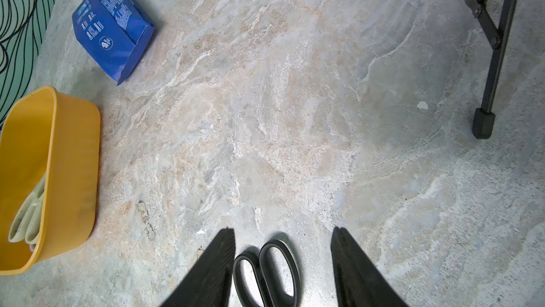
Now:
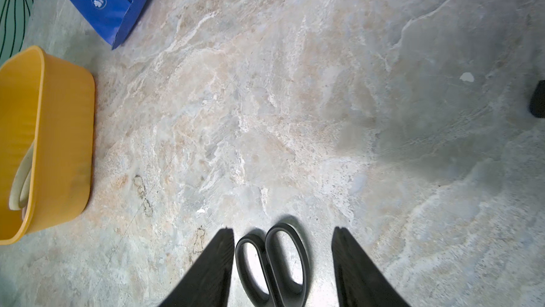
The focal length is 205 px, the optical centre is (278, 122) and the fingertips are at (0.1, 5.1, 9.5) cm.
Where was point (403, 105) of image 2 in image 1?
[373, 130]
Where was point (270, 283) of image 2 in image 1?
[265, 296]
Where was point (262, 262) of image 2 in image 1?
[257, 277]
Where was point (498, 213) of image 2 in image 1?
[454, 221]
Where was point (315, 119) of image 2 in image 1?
[299, 144]
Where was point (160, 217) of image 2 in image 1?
[163, 240]
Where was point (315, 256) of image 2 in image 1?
[304, 269]
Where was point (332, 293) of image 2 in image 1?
[320, 303]
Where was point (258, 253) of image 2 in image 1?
[253, 269]
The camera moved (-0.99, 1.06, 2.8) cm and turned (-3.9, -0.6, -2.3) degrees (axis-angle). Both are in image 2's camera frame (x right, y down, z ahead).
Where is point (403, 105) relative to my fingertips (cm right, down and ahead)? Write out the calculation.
Same point in image 1: (373, 130)
Lens distortion: small
Without the rotation = (373, 130) rotated by (3.9, 0.6, 2.3) degrees = (375, 120)
Disparity in x = 375 - 403 = -28 px
Pixels from centre = 375 - 278 = 97 px
Depth = (focal length · move right - pixels from centre · move ahead) / disparity = (205 · (-0.99) - 97 · 2.8) / (-28) = (-202.95 - 271.6) / (-28) = -474.55 / (-28) = 16.9 cm
Right of the camera = (x - centre x) · depth / focal length = (403 - 278) · 16.9 / 205 = 10.3 cm
Down from the camera = (y - centre y) · depth / focal length = (105 - 122) · 16.9 / 205 = -1.4 cm
Offset = (right, down, depth) - fingertips = (10.3, -1.4, 16.9) - (0.1, 5.1, 9.5) = (10.2, -6.5, 7.4) cm
Would the fingertips close on that exact spot? no
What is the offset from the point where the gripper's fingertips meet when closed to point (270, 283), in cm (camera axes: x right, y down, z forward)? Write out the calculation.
Same point in image 1: (265, 296)
Lens distortion: small, but non-square pixels can throw off triangulation
Estimated depth ≈ 18.5 cm
Right of the camera ≈ -0.7 cm
Down from the camera ≈ 13.6 cm
Offset = (right, down, depth) - fingertips = (-0.7, 13.6, 18.5) - (0.1, 5.1, 9.5) = (-0.8, 8.5, 9.0) cm
Would the fingertips close on that exact spot? no
